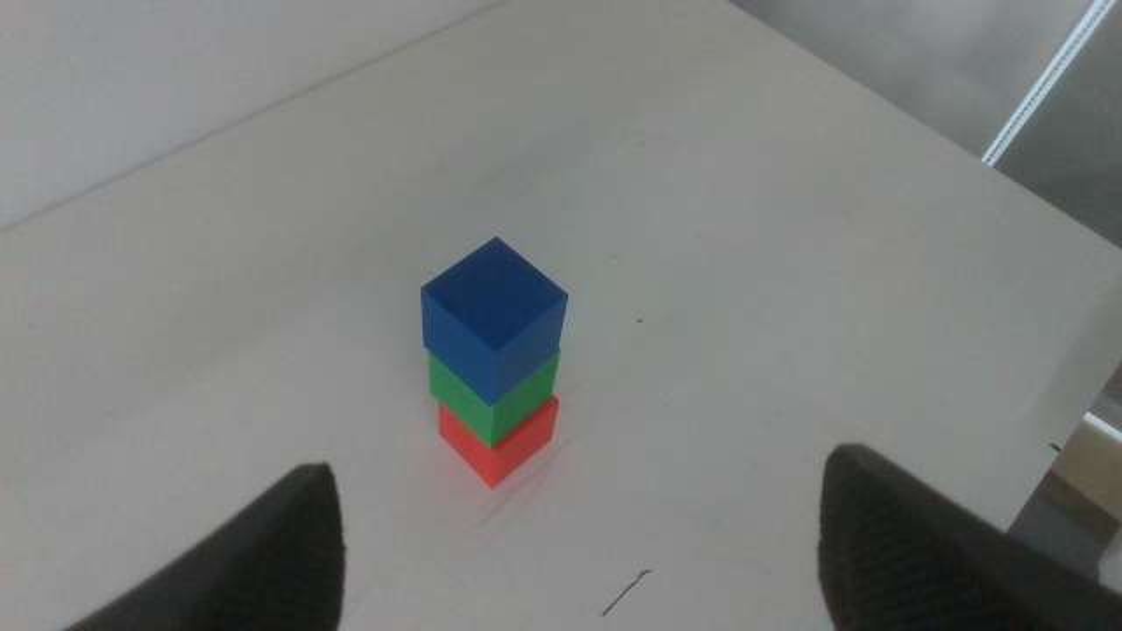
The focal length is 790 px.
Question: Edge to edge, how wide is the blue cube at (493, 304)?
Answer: Around 0.067 m across.

